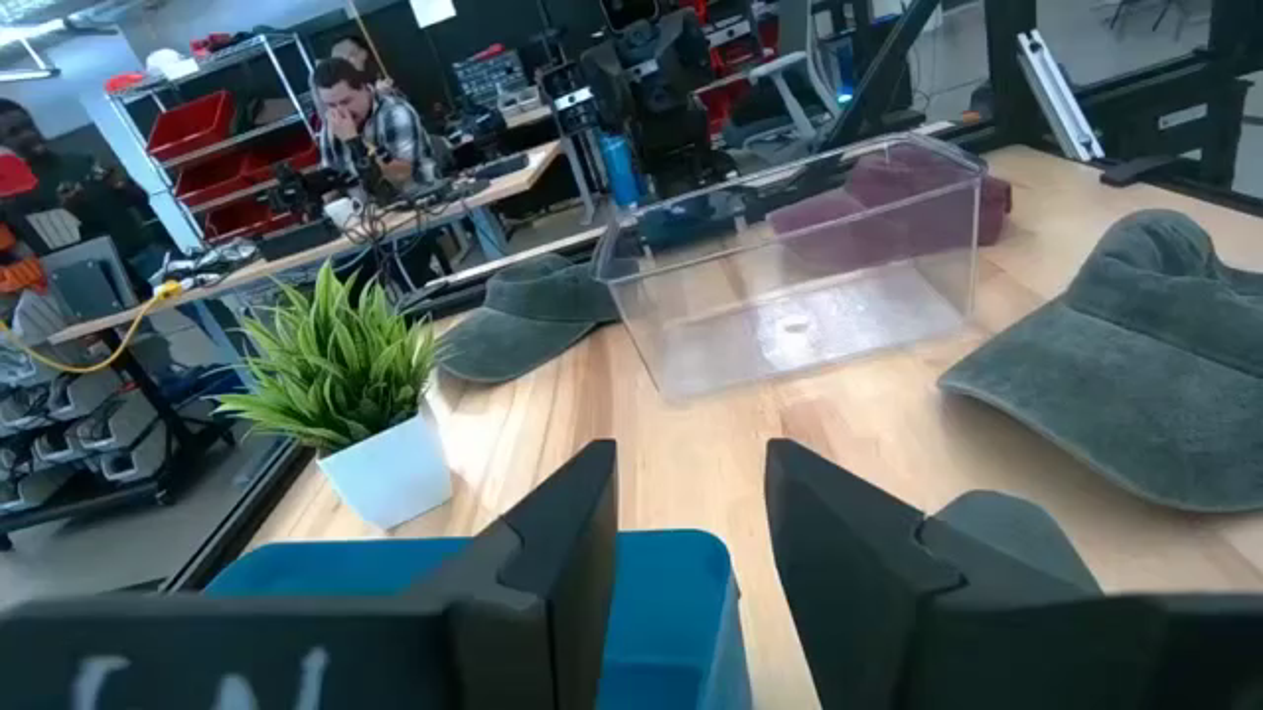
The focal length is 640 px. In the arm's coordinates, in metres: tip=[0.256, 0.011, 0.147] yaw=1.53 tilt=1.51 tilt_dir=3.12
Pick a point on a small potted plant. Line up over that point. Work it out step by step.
Small potted plant: at (346, 365)
Going straight down, the gripper lands: below the image
Offset right in the image ~ -0.202 m
Offset up in the image ~ 0.248 m
Image right, in the arm's axes = (cos(yaw), sin(yaw)) = (cos(1.53), sin(1.53)) = (0.041, 0.999)
Image up, in the arm's axes = (-sin(yaw), cos(yaw)) = (-0.999, 0.041)
Move = offset right * image right + offset up * image up = -0.202 * (0.041, 0.999) + 0.248 * (-0.999, 0.041) = (-0.256, -0.192) m
New position = tip + move = (0.256, 0.011) + (-0.256, -0.192) = (0.000, -0.181) m
Distance to move = sqrt((-0.256)**2 + (-0.192)**2) = 0.320 m
Lined up already (within 0.02 m)? 0.320 >= 0.02, so no
